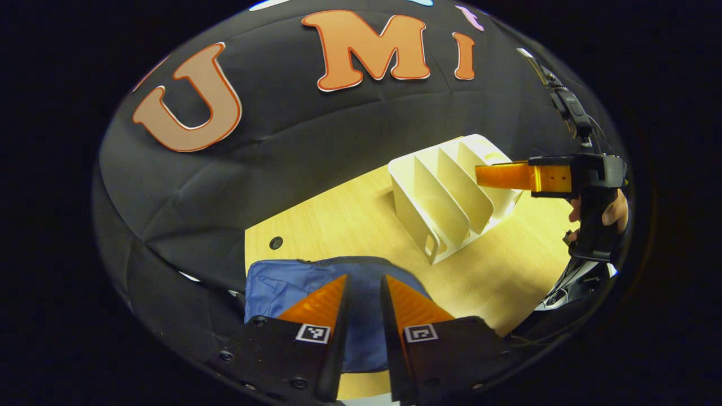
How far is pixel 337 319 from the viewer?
0.080 m

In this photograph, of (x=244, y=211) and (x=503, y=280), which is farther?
(x=244, y=211)

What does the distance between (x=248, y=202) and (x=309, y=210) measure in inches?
9.02

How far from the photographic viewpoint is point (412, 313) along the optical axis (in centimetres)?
8.1

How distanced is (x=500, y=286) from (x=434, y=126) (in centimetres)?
67.9

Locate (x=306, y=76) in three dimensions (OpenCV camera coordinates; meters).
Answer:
(-0.124, -0.339, 0.303)

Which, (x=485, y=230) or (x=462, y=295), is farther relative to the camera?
(x=485, y=230)

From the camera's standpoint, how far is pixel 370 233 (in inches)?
21.02

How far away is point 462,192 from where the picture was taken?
1.437 feet

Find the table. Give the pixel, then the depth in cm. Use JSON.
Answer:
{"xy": [338, 214], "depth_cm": 61.0}

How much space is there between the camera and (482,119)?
0.720 m

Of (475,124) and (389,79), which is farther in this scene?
(475,124)

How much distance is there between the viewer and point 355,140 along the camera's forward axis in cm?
55.0

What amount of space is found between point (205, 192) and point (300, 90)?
1.425ft

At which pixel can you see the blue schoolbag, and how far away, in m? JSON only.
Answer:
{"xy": [282, 282], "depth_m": 0.354}

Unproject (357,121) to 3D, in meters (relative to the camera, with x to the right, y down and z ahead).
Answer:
(-0.005, -0.286, 0.489)

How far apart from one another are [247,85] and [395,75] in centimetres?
39.2

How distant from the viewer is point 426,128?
0.617 m

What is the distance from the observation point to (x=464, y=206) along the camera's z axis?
0.450 m
